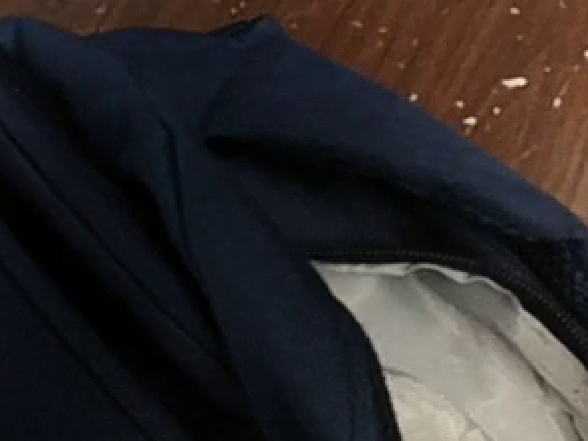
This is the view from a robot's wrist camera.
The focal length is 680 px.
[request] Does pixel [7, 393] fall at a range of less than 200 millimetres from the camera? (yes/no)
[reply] yes
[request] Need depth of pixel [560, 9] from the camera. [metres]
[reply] Roughly 0.232 metres from the viewpoint.
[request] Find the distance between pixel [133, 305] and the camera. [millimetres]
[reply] 105 millimetres from the camera.
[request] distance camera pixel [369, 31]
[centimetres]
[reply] Around 24.1 centimetres.
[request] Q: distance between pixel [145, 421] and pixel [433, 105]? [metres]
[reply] Looks like 0.166 metres.
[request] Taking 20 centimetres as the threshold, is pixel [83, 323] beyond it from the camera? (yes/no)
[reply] no
